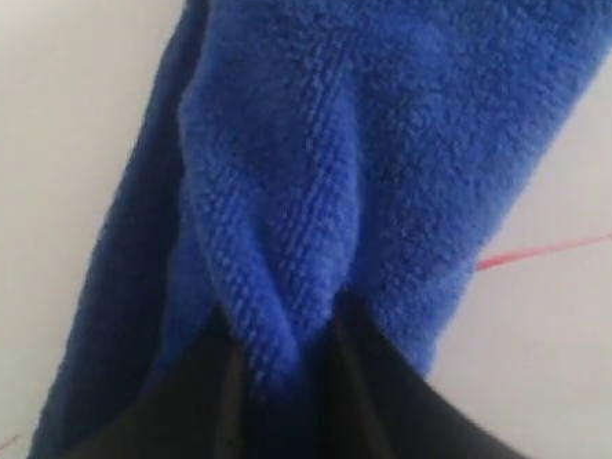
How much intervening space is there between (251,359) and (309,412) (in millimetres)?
13

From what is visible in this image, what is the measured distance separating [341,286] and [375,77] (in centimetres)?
3.6

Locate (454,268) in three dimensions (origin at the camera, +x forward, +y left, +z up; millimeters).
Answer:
(122, -26, -7)

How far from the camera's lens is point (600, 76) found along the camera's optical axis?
0.466ft

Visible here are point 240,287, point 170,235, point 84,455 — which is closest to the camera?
point 84,455

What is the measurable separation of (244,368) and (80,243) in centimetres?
7.2

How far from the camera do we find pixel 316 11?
11.3 centimetres

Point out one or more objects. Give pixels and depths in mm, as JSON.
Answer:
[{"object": "blue cloth", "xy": [389, 146], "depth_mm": 115}]

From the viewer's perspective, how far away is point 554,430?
0.146 m

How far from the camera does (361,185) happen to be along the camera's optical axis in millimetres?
116

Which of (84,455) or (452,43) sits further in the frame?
(452,43)

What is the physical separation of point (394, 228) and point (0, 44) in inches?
4.08

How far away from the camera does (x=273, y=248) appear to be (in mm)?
109

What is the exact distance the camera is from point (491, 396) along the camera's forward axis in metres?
0.147

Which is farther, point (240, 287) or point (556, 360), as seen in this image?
point (556, 360)

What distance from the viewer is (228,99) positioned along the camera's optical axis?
0.383 feet

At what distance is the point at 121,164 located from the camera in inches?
6.05

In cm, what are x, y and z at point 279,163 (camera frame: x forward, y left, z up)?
(11.1, 0.4, 1.1)
